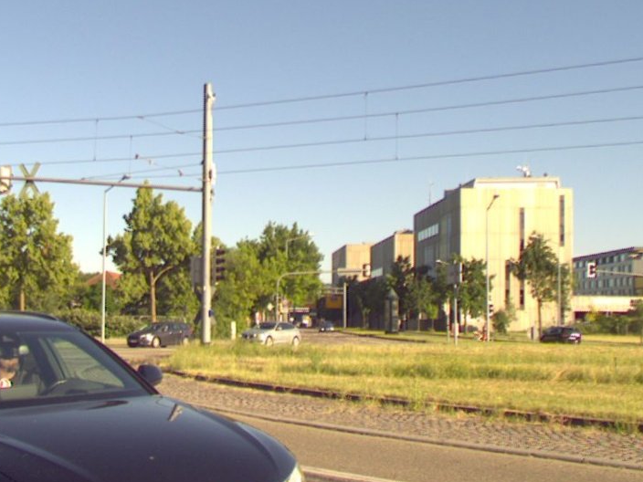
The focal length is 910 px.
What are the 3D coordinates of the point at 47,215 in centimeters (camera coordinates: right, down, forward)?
(-1669, -157, 5375)

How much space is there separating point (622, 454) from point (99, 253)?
174 ft

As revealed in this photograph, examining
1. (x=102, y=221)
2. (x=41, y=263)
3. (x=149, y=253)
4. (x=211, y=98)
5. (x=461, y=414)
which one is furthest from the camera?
(x=149, y=253)

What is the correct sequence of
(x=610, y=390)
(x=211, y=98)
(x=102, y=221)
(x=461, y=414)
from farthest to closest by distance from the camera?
(x=102, y=221) → (x=211, y=98) → (x=610, y=390) → (x=461, y=414)

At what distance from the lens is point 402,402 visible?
12979 mm

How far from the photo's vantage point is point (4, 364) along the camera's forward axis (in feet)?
20.7

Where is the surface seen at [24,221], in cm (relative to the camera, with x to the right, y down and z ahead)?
(-1832, -125, 5420)

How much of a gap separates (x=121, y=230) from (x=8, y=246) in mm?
8639

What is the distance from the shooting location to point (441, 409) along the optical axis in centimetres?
1247

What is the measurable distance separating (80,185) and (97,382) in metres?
25.3

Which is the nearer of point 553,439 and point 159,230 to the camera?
point 553,439

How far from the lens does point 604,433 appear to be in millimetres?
10723

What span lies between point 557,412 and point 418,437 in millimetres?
2197

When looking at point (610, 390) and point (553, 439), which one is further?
point (610, 390)

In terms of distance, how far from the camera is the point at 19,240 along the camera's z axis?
52827mm

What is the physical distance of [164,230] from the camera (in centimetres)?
5946

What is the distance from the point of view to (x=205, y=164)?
29414mm

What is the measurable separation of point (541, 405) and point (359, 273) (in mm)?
59040

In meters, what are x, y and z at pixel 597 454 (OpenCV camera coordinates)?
(2.58, 2.00, 9.33)

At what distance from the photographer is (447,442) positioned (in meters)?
10.1

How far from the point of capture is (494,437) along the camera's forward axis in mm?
10300

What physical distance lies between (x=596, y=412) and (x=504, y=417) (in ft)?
3.39
